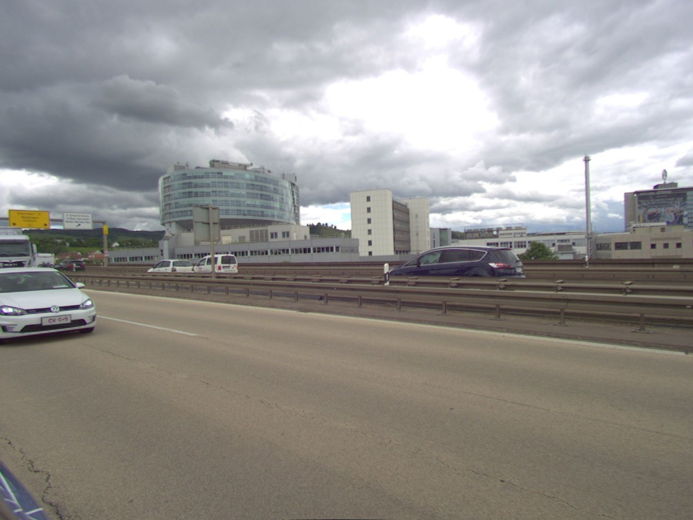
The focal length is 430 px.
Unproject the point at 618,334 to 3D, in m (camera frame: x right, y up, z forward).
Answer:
(4.77, -1.26, 7.63)

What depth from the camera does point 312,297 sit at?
14.2 meters

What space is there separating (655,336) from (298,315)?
7642mm

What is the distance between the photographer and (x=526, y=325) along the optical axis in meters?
8.57

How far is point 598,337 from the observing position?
24.7 feet

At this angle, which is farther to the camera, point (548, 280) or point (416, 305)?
point (416, 305)

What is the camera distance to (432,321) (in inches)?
379

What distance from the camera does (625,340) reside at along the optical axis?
23.8 feet

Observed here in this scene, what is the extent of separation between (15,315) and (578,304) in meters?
11.4

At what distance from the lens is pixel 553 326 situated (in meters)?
8.37

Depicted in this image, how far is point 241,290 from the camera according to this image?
55.8ft

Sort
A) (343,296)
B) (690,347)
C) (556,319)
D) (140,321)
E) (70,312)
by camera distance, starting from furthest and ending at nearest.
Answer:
(343,296) > (140,321) > (70,312) > (556,319) > (690,347)

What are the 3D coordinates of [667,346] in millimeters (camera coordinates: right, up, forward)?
(5068, -1322, 6898)

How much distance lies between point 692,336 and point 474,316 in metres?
3.80

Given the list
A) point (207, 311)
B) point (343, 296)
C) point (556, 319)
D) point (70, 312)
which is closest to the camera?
point (556, 319)

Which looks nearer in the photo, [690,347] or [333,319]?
[690,347]

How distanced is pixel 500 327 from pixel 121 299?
48.7 ft

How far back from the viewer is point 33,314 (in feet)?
30.2

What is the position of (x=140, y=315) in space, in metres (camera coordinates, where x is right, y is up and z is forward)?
(-5.69, -1.49, 11.84)

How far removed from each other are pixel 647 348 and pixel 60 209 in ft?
232

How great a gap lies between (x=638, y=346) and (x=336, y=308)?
284 inches

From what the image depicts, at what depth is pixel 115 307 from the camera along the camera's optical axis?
562 inches

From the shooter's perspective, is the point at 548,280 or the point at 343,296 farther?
the point at 343,296
